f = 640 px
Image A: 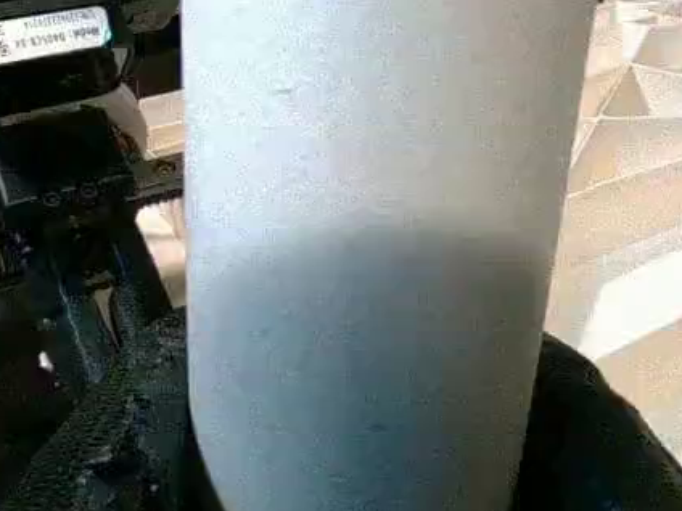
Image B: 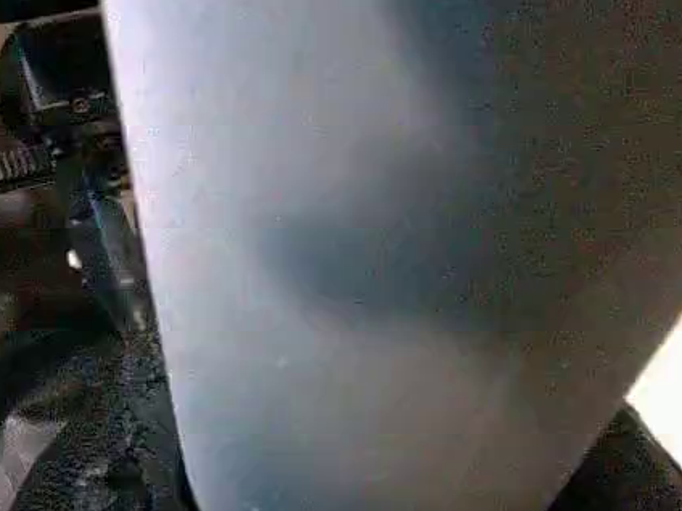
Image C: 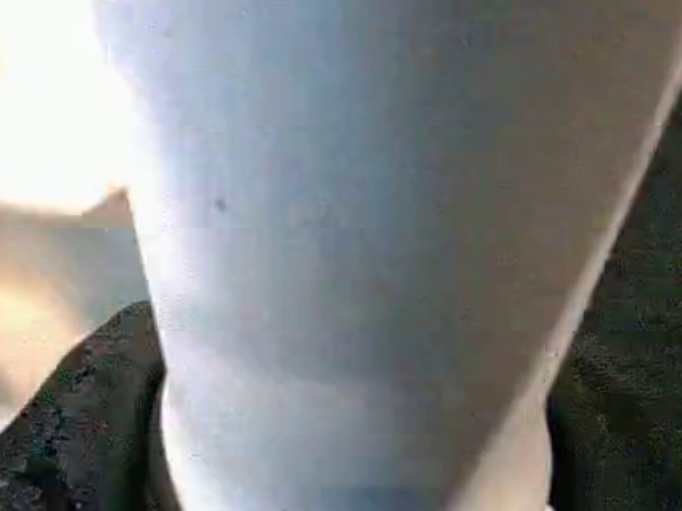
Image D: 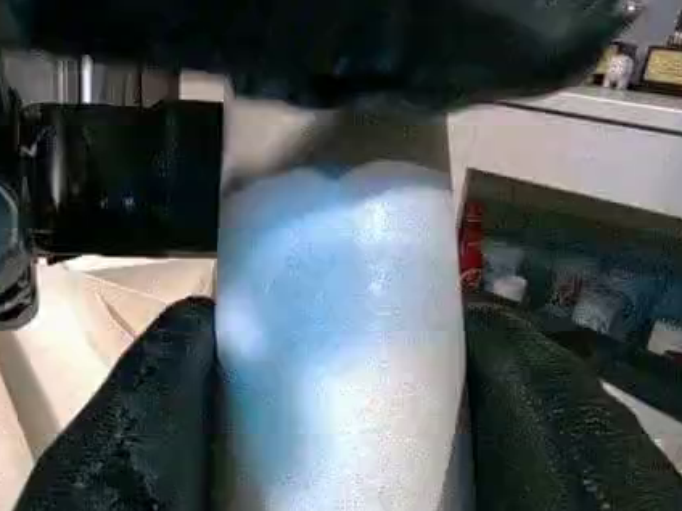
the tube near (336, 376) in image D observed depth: 9.5 centimeters
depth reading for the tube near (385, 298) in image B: 5.0 centimeters
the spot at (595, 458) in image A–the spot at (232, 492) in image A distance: 4.0 centimeters
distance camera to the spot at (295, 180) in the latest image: 10.3 centimeters
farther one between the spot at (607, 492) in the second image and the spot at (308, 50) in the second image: the spot at (607, 492) in the second image
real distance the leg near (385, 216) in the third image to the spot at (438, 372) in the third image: 1.7 centimeters
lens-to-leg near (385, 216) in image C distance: 4.8 centimeters
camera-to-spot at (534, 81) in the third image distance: 4.5 centimeters
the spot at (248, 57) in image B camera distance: 4.3 centimeters
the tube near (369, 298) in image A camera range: 5.9 centimeters
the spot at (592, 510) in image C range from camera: 6.9 centimeters
